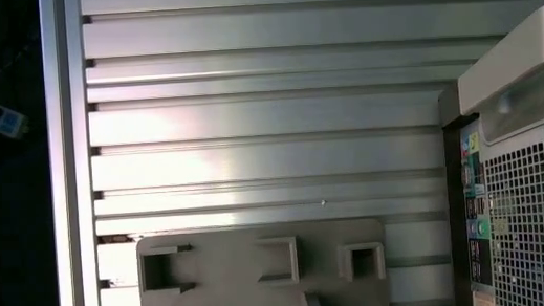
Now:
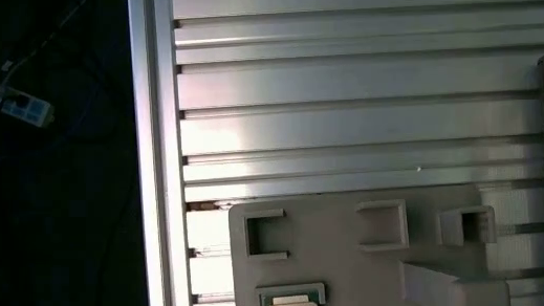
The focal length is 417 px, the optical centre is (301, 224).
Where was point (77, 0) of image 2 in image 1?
hidden
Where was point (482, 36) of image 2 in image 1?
[386, 73]
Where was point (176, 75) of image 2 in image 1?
[88, 113]
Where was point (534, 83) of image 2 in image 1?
[435, 119]
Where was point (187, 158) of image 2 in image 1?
[100, 193]
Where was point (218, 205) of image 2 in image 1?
[131, 238]
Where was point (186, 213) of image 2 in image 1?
[97, 246]
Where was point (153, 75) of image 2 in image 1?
[66, 113]
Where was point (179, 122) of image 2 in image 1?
[91, 158]
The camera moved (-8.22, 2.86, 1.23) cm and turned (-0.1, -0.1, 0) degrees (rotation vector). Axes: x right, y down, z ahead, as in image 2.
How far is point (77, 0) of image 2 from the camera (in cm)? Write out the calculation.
Match in image 1: hidden, so can't triangulate
Estimated depth ≈ 117.7 cm
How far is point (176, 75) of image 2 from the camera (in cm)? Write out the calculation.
Match in image 1: (88, 113)
Lens distortion: small
With the camera's turn undone = (88, 113) rotated by (0.1, 0.1, 0) degrees = (89, 112)
Shift in x = 89 − 176 = -87 px
Pixels from centre = 89 − 301 = -212 px
Depth = (focal length × move right − pixels from centre × move ahead) ÷ shift = (417 × (-8.22) − (-212) × 1.23) ÷ (-87) = (-3427.74 − (-260.76)) ÷ (-87) = -3166.98 ÷ (-87) = 36.4 cm
